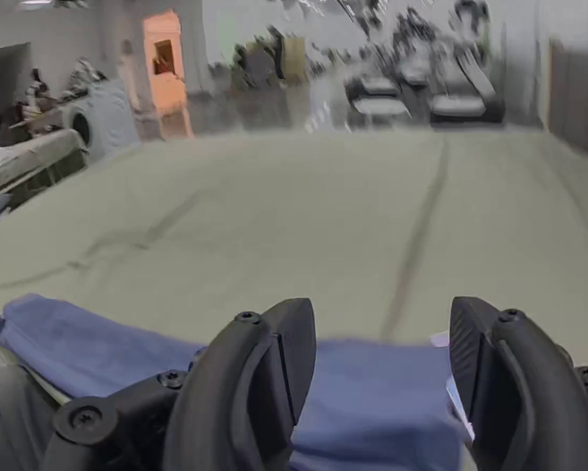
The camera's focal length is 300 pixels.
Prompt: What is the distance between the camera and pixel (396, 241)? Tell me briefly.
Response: Pixel (396, 241) sits about 19.5 in away.

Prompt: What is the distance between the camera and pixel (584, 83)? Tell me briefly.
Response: Pixel (584, 83) sits about 21.0 in away.

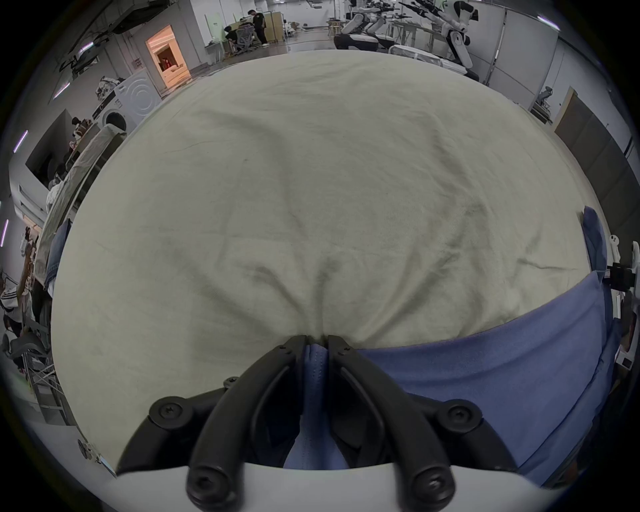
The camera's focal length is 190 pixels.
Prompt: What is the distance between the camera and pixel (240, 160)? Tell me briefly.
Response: Pixel (240, 160) sits about 5.7 in away.

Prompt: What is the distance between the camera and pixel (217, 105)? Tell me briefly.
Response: Pixel (217, 105) sits about 8.3 in away.

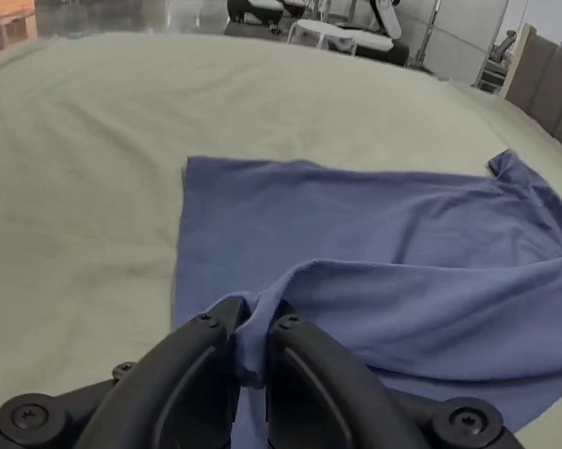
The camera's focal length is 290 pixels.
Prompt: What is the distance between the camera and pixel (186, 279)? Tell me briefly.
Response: Pixel (186, 279) sits about 8.0 in away.

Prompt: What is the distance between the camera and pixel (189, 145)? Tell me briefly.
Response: Pixel (189, 145) sits about 12.5 in away.

